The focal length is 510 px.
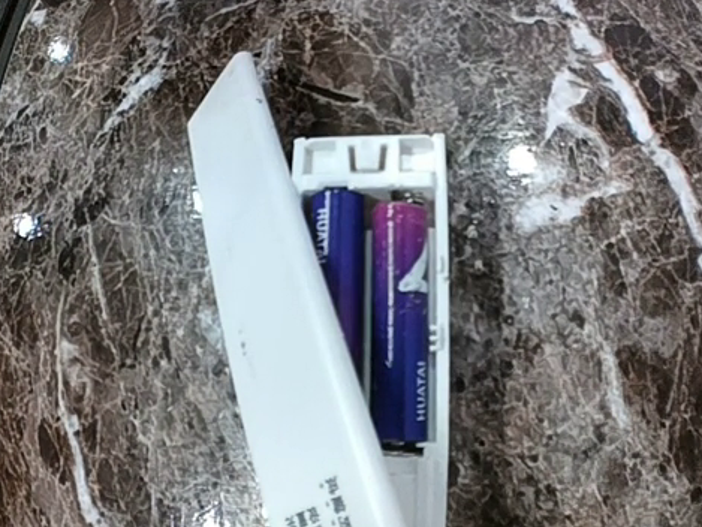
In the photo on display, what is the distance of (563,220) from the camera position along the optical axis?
0.347 ft

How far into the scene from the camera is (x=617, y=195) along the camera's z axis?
0.341 feet

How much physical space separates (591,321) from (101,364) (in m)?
0.123

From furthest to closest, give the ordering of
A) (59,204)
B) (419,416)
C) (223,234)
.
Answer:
1. (59,204)
2. (223,234)
3. (419,416)

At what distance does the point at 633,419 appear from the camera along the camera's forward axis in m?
0.092

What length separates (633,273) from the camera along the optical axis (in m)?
0.099

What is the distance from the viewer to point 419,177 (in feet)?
0.307

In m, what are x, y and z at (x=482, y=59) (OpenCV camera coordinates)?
(0.033, -0.052, 0.120)

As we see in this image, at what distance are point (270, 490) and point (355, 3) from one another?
0.125 meters

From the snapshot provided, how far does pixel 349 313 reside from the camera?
8.9 centimetres

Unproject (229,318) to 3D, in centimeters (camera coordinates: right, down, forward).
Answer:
(-2.3, 1.0, 9.7)

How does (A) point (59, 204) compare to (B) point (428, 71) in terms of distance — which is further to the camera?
(A) point (59, 204)

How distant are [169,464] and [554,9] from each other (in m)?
0.154

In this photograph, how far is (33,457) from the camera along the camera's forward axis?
0.416ft

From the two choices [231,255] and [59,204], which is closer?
[231,255]

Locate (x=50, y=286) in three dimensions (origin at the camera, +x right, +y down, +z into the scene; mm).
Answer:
(-92, 6, 138)

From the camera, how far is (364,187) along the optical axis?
3.70 inches

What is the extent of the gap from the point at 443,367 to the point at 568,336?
33mm

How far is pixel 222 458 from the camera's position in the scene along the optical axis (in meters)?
0.112

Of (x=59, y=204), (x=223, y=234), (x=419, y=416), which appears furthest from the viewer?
(x=59, y=204)

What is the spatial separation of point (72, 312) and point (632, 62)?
167 millimetres

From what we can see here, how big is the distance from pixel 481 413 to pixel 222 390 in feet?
0.196

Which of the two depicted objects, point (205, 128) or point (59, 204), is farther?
point (59, 204)
